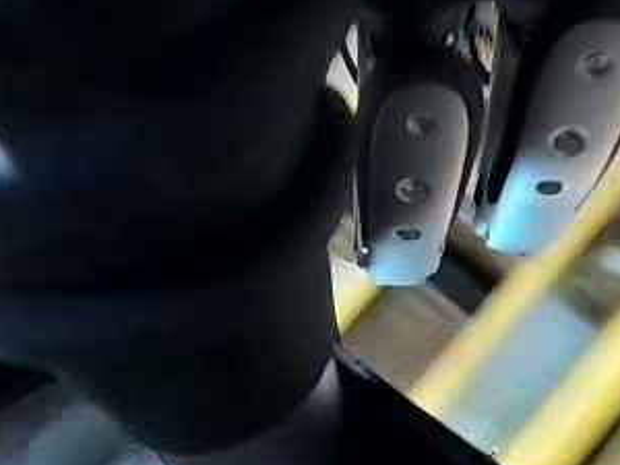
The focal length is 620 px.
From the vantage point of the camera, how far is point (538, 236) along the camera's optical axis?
0.366 ft

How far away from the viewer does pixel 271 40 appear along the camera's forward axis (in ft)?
0.19

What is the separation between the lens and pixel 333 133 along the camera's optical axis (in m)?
0.07

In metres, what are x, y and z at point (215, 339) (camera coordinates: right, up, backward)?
(-0.010, -0.012, -0.069)

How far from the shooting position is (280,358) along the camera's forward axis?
0.256 feet

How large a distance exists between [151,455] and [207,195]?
113mm

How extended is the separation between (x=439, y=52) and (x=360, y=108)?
0.49 inches

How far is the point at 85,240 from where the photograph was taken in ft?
0.20

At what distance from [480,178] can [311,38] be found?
0.06 meters

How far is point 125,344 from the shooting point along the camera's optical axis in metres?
0.07

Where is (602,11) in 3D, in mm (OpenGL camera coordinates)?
(35, 26, -76)

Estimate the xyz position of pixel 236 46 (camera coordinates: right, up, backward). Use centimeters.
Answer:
(-0.6, 1.6, -5.6)

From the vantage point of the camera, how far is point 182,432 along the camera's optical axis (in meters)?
0.09

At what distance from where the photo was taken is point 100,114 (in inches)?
2.17

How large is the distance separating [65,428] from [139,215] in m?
0.15

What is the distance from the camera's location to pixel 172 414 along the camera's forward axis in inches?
3.24

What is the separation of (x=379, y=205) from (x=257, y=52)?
0.05 m
